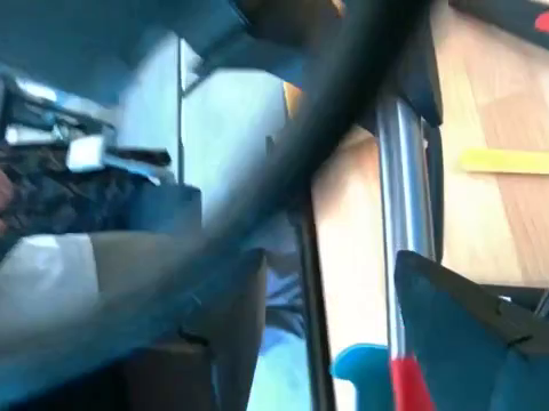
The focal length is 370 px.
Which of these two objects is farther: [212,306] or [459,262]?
[459,262]

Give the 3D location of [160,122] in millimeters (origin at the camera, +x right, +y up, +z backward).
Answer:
(-796, 585, -2668)

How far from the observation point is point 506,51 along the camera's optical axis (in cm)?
28.7

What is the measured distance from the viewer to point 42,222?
1.253m

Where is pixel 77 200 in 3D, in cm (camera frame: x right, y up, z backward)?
(-66.7, 1.8, -130.3)

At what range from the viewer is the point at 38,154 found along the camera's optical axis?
1.291m

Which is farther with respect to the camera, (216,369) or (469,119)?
(469,119)

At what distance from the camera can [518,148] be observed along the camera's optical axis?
0.271 m

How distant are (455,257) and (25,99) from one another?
358.4 cm

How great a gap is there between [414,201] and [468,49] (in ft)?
0.876

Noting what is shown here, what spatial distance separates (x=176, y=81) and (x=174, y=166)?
62.1 cm

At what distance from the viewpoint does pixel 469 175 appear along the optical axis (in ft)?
0.969

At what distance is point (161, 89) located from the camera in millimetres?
2757

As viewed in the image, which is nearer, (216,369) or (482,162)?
(216,369)

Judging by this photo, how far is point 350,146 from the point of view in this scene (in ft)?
1.282

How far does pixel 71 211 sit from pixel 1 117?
7.264ft

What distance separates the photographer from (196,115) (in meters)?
2.324
